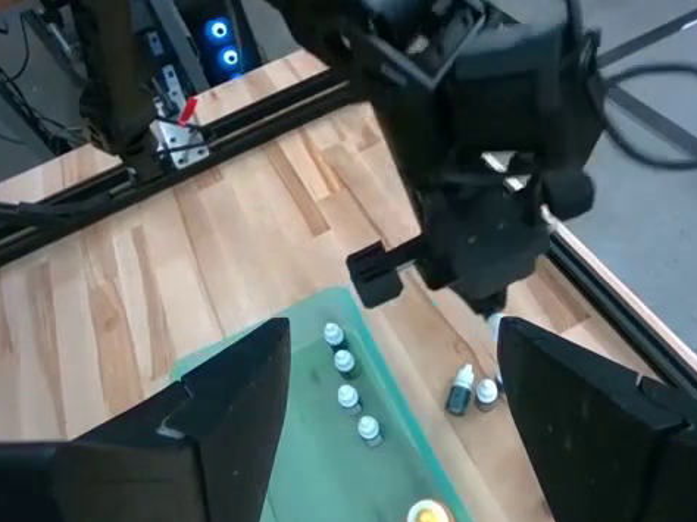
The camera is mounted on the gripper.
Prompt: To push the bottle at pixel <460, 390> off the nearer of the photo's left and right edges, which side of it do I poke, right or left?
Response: Left.

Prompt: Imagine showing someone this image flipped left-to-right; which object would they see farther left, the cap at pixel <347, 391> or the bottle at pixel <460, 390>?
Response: The bottle.

